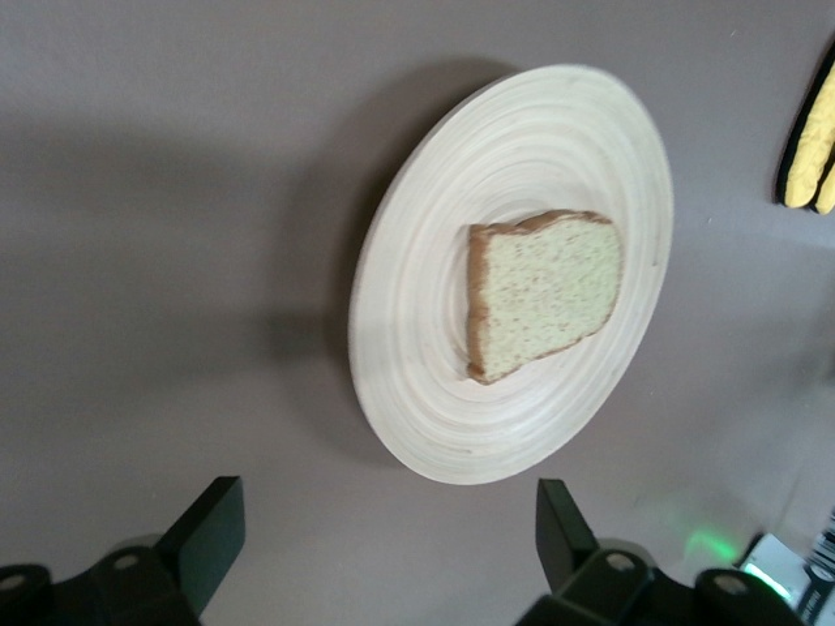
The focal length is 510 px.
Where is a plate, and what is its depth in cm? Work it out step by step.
Position in the image: (552, 137)
Edges: (420, 474), (600, 70)
Apparent size = sqrt((600 - 420)**2 + (474 - 70)**2) = 442 px
Physical size ~ 29.1 cm
Depth = focal length * physical size / apparent size = 510 * 29.1 / 442 = 33.6 cm
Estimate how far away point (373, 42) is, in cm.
27.8
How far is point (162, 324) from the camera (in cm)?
26.1
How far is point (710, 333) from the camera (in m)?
0.64
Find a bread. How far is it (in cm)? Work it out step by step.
Position in the image: (543, 274)
Edges: (544, 213), (544, 356)
Apparent size = 356 - 213 = 143 px
Physical size ~ 11.1 cm
Depth = focal length * physical size / apparent size = 510 * 11.1 / 143 = 39.6 cm
